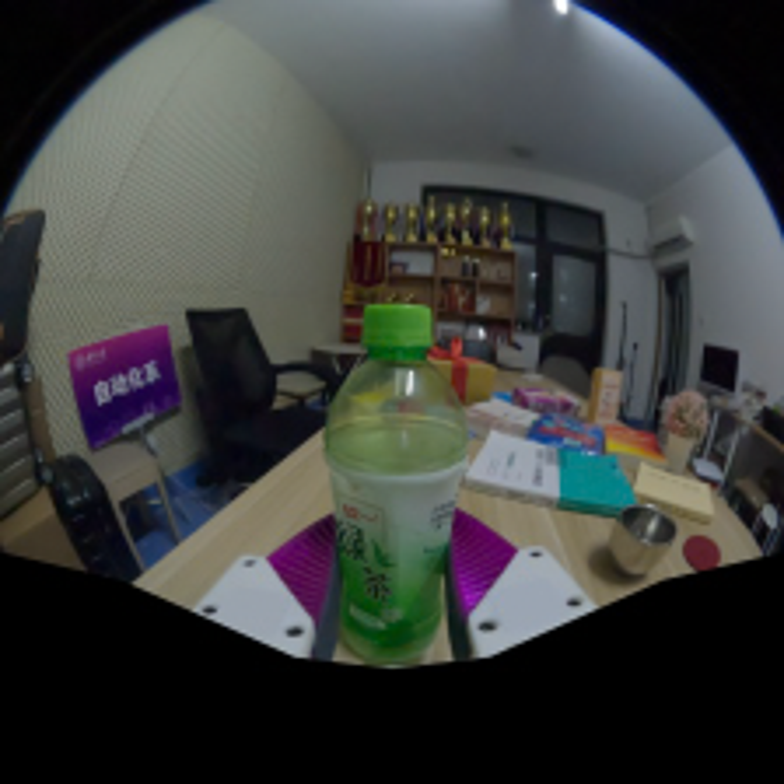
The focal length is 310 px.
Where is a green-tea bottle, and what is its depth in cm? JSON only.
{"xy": [397, 474], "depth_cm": 9.0}
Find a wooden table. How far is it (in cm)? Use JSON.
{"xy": [246, 526], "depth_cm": 26.0}
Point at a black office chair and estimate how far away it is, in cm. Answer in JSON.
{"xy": [232, 379], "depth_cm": 121.0}
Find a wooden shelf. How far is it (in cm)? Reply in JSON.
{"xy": [442, 271], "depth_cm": 298.0}
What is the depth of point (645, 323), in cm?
269.2
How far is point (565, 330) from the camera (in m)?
2.957
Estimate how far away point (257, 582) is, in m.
0.077
